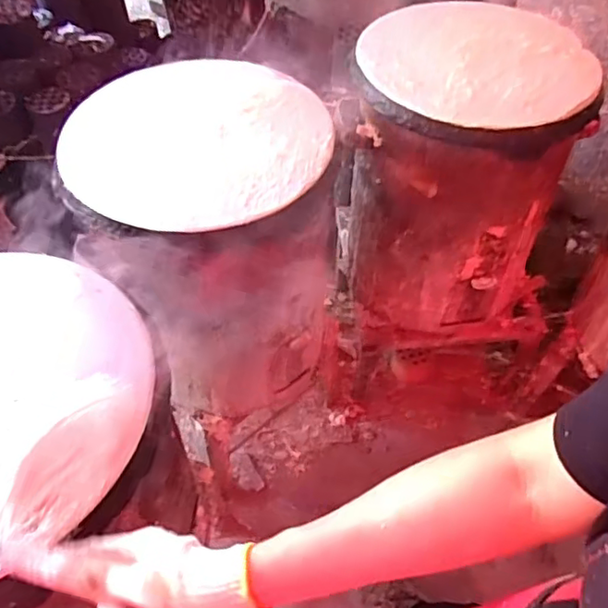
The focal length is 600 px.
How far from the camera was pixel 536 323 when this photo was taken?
4.305 feet

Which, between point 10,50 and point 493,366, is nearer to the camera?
point 10,50

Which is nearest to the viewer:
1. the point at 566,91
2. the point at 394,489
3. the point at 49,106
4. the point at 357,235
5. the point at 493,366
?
the point at 394,489

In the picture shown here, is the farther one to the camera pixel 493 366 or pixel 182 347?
pixel 493 366

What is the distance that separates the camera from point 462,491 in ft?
1.27

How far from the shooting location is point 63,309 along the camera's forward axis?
0.66 meters

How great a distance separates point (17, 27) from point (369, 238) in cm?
99.6

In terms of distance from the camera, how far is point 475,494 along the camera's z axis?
384 millimetres

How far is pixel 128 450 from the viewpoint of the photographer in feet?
1.84

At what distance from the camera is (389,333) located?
1.31 m

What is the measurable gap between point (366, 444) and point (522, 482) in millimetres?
1161

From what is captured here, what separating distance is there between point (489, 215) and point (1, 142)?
111.9cm

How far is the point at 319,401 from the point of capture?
5.037 feet

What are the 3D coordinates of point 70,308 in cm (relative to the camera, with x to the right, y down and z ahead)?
(-25.5, 0.5, 65.9)

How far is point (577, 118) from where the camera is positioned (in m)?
0.92

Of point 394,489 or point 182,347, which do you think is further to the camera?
point 182,347

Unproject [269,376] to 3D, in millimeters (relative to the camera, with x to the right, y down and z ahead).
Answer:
(-64, 135, 1117)

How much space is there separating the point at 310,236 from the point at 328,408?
72.0 cm

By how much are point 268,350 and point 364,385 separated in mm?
604

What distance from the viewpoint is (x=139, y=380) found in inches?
23.89

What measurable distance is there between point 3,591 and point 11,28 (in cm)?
133.8

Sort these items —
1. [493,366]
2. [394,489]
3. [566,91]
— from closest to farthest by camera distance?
[394,489]
[566,91]
[493,366]

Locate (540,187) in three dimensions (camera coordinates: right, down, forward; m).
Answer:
(0.390, -0.192, 1.007)
